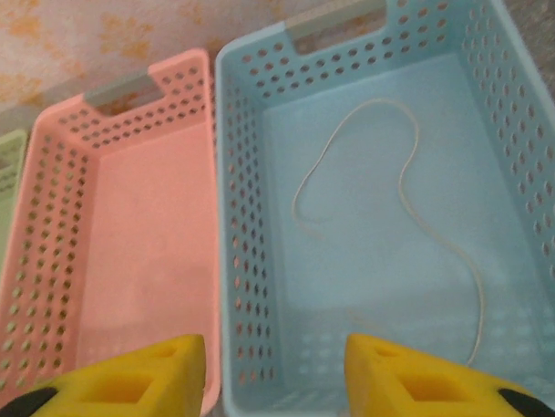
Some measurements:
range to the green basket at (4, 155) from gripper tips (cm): 44.9
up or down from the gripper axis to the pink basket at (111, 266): down
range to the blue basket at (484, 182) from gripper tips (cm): 24.8
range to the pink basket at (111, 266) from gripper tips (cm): 32.9
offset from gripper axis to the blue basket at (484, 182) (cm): right: 16.1 / down: 2.3
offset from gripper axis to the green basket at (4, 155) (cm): left: 30.9 / down: 4.2
